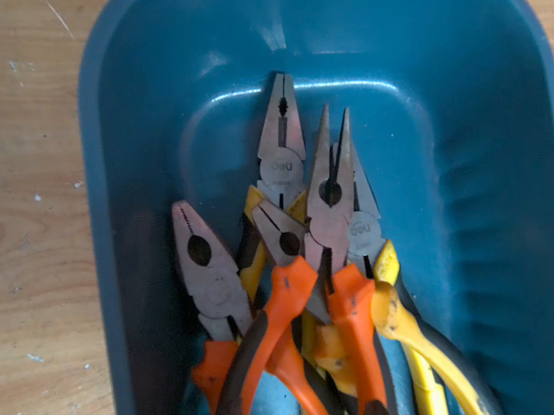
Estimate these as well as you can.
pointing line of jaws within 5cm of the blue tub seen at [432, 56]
no
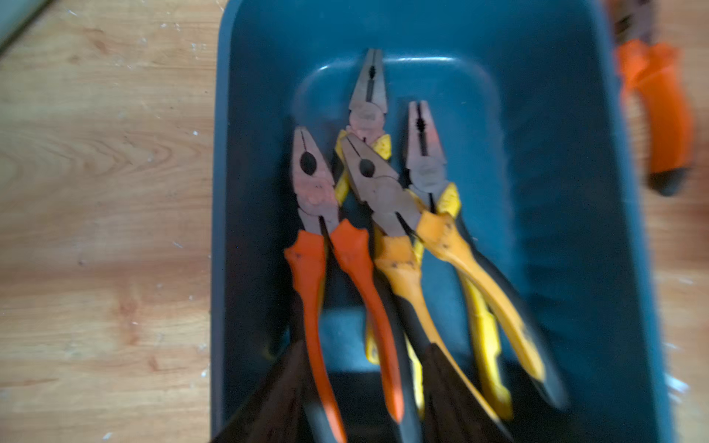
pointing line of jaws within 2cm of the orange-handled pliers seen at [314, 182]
no
